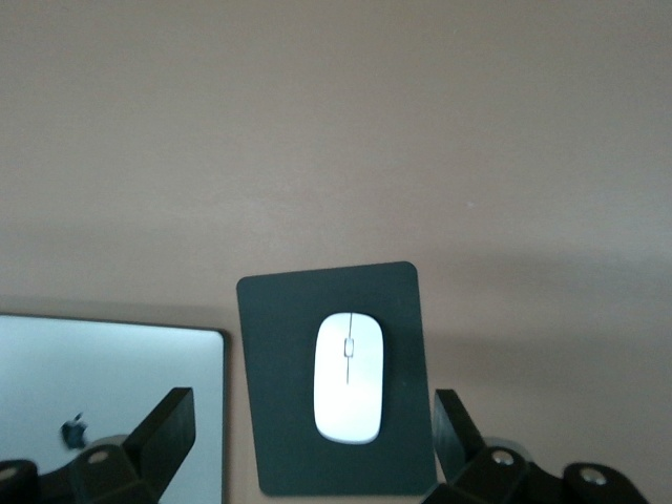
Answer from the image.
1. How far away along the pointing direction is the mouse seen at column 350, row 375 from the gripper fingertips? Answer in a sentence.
Moving straight along its axis, the tool tip reaches the level of the mouse seen at column 350, row 375 after 0.171 m.
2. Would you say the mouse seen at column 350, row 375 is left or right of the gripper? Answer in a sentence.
To grasp the mouse seen at column 350, row 375, the jaws have to slide right.
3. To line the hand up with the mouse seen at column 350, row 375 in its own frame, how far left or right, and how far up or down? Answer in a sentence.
To center the mouse seen at column 350, row 375 on the tool axis, the gripper moves 0.019 m right and 0.052 m down.
